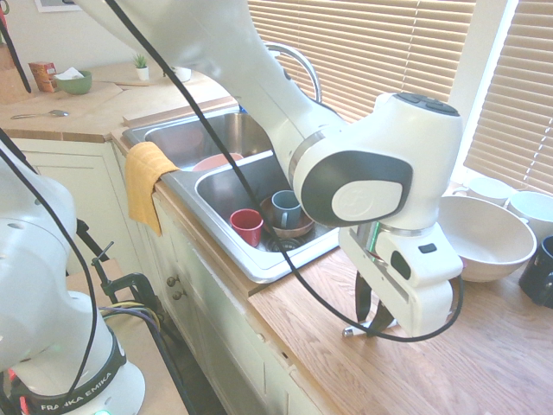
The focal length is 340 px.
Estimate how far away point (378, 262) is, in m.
0.44
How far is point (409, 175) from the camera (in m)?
0.32
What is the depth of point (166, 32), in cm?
22.4
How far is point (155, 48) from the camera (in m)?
0.24
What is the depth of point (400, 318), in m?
0.41
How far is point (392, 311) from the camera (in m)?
0.42
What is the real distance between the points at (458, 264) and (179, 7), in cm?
34.9
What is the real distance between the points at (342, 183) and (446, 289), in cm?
17.7
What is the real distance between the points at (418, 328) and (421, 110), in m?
0.23
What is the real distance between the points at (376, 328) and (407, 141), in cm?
28.1
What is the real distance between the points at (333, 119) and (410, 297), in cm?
21.5
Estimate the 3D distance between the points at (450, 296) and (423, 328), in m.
0.05
